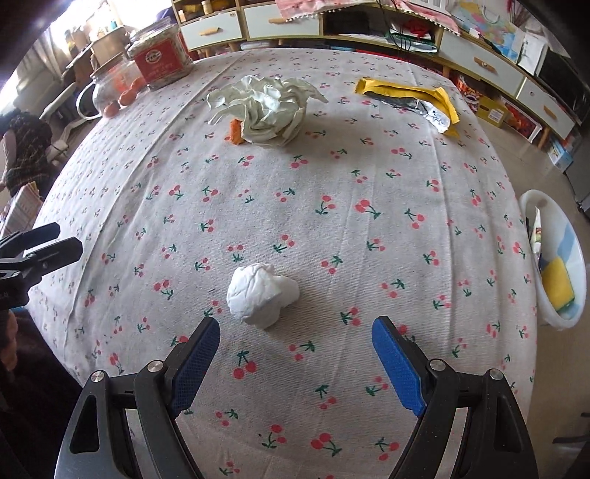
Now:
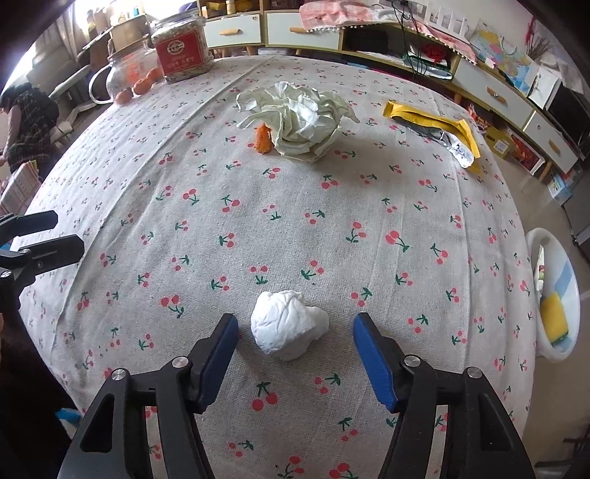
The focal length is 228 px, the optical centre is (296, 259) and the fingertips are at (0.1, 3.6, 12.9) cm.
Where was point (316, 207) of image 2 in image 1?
[287, 186]
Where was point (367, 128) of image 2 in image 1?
[338, 106]
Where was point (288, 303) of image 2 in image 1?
[255, 273]
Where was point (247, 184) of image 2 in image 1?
[224, 174]
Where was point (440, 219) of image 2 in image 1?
[414, 185]
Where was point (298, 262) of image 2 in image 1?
[270, 237]
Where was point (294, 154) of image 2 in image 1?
[262, 141]
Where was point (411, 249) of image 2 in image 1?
[383, 215]
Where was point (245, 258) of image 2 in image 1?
[223, 240]
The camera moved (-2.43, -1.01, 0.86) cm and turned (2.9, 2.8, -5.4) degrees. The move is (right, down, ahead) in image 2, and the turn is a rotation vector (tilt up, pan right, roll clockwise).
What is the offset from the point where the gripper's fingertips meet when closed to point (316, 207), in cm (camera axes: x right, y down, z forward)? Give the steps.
In image 1: (287, 186)
Lens distortion: small
With the camera's turn undone = (287, 186) rotated by (-2.9, -2.8, 5.4) degrees = (282, 197)
Shift in x = 282 − 316 = -34 px
Pixels from centre = 282 − 296 = -14 px
Depth = (focal length × move right − pixels from centre × move ahead) ÷ shift = (228 × (-2.43) − (-14) × 0.86) ÷ (-34) = (-554.04 − (-12.04)) ÷ (-34) = -542 ÷ (-34) = 15.9 cm
Right of the camera = (x − centre x) × depth ÷ focal length = (316 − 296) × 15.9 ÷ 228 = 1.4 cm
Down from the camera = (y − centre y) × depth ÷ focal length = (207 − 259) × 15.9 ÷ 228 = -3.6 cm
Offset = (right, down, depth) − fingertips = (1.4, -3.6, 15.9) − (0.1, 3.6, 12.9) = (1.3, -7.2, 3.0) cm
Between the fingers? no
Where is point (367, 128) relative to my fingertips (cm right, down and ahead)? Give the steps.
In image 1: (338, 106)
Lens distortion: large, but it mostly cancels out here
With the camera's turn undone = (338, 106) rotated by (-2.9, -2.8, 5.4) degrees = (339, 127)
Shift in x = 339 − 367 = -28 px
Pixels from centre = 339 − 296 = 43 px
Depth = (focal length × move right − pixels from centre × move ahead) ÷ shift = (228 × (-2.43) − 43 × 0.86) ÷ (-28) = (-554.04 − 36.98) ÷ (-28) = -591.02 ÷ (-28) = 21.1 cm
Right of the camera ≈ 7.7 cm
Down from the camera ≈ -14.4 cm
Offset = (right, down, depth) − fingertips = (7.7, -14.4, 21.1) − (0.1, 3.6, 12.9) = (7.6, -18.0, 8.2) cm
Between the fingers? no
